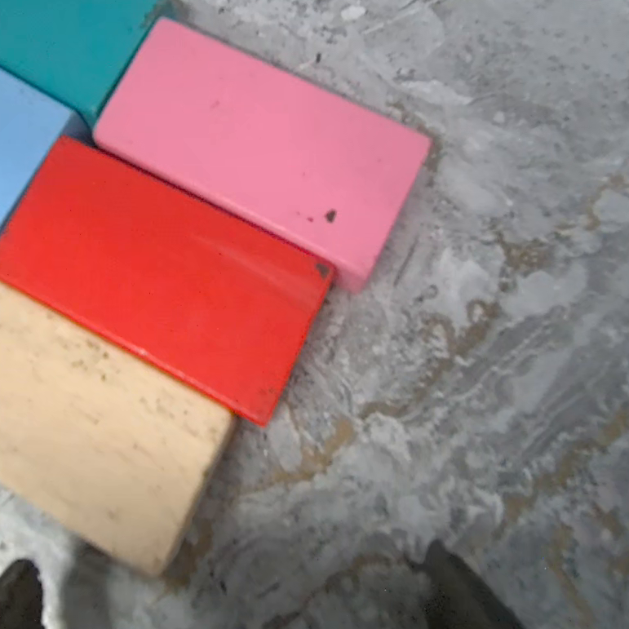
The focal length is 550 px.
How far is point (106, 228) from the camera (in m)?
0.103
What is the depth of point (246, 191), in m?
0.103
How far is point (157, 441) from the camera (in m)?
0.093
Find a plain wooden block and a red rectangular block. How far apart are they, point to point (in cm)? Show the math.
Plain wooden block: at (63, 417), depth ≈ 9.6 cm
Red rectangular block: at (172, 277), depth ≈ 10.0 cm
Offset across the image ≈ 2.9 cm
Depth offset = 10.0 - 9.6 = 0.4 cm
Distance = sqrt(offset across the image^2 + depth offset^2) = sqrt(2.9^2 + 0.4^2) = 2.9 cm
